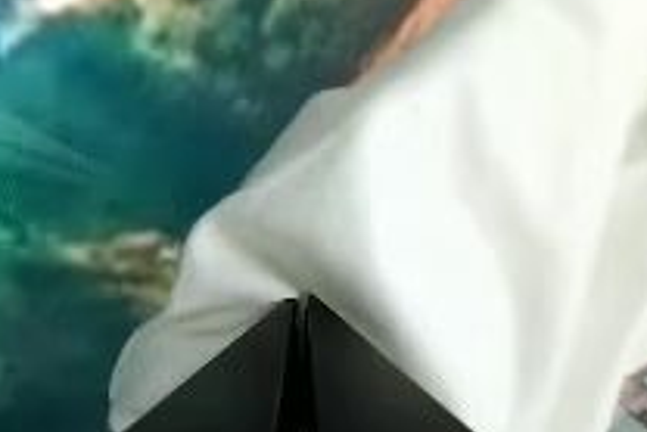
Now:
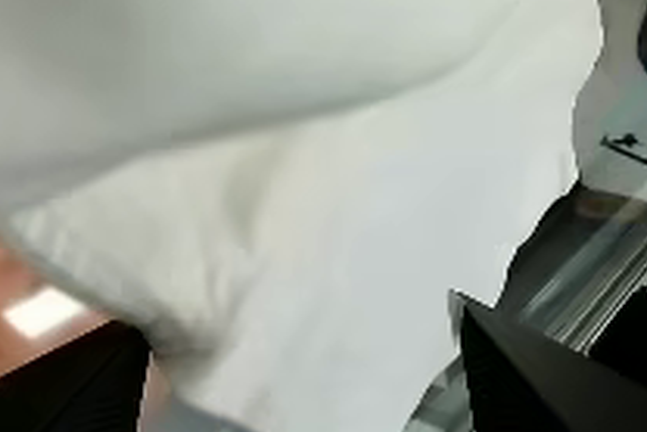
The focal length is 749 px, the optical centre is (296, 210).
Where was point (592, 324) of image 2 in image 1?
out of view
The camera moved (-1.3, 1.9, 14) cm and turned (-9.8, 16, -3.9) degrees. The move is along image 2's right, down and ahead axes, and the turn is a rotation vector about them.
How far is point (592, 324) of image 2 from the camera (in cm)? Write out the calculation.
In image 1: out of view, so can't triangulate
Estimated depth ≈ 54.8 cm
